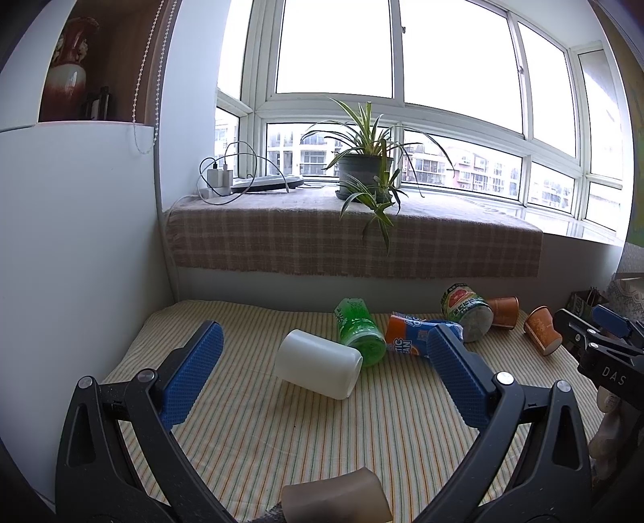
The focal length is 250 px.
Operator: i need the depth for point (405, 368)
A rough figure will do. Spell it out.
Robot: Thirty-four centimetres.
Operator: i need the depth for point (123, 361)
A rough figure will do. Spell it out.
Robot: Twenty-nine centimetres.
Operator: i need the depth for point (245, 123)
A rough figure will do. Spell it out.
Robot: One hundred four centimetres.
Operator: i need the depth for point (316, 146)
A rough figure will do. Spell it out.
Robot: One hundred eighteen centimetres.
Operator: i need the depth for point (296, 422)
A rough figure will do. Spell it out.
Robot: Twenty-five centimetres.
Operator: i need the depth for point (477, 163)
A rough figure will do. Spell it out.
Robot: One hundred fifteen centimetres.
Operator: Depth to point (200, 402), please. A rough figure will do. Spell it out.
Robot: Twenty-six centimetres.
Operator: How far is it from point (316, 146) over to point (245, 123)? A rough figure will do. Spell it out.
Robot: Thirty-eight centimetres.
